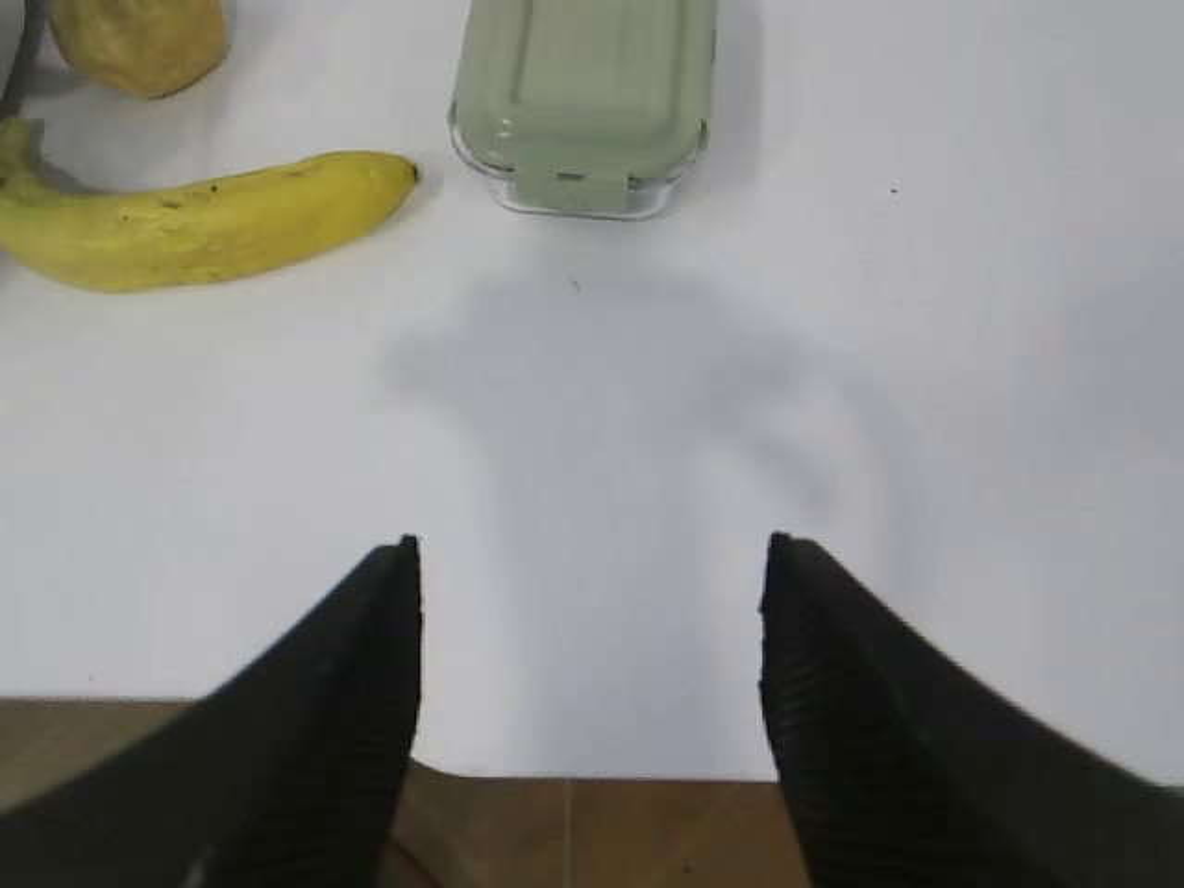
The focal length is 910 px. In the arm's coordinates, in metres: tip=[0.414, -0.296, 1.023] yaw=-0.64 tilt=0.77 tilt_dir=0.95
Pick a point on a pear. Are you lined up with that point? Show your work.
Pear: at (139, 41)
Spot straight below the gripper: (587, 689)
Gap right in the picture ≈ -0.192 m
Gap up in the picture ≈ 0.275 m
Picture right, in the arm's axes = (cos(yaw), sin(yaw)) = (cos(-0.64), sin(-0.64)) = (0.802, -0.597)
Picture up, in the arm's axes = (-sin(yaw), cos(yaw)) = (0.597, 0.802)
Move = gap right × picture right + gap up × picture up = -0.192 × (0.802, -0.597) + 0.275 × (0.597, 0.802) = (0.010, 0.335) m
New position = tip + move = (0.414, -0.296) + (0.010, 0.335) = (0.424, 0.039) m
Length of the move = √(0.010² + 0.335²) = 0.335 m
Lined up (within 0.02 m)? 0.335 ≥ 0.02, so no
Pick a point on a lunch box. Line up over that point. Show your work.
Lunch box: at (587, 97)
Spot straight below the gripper: (587, 689)
Gap right in the picture ≈ 0.003 m
Gap up in the picture ≈ 0.220 m
Picture right, in the arm's axes = (cos(yaw), sin(yaw)) = (cos(-0.64), sin(-0.64)) = (0.802, -0.597)
Picture up, in the arm's axes = (-sin(yaw), cos(yaw)) = (0.597, 0.802)
Move = gap right × picture right + gap up × picture up = 0.003 × (0.802, -0.597) + 0.220 × (0.597, 0.802) = (0.134, 0.175) m
New position = tip + move = (0.414, -0.296) + (0.134, 0.175) = (0.548, -0.121) m
Length of the move = √(0.134² + 0.175²) = 0.220 m
Lined up to begin with (within 0.02 m)? 0.220 ≥ 0.02, so no
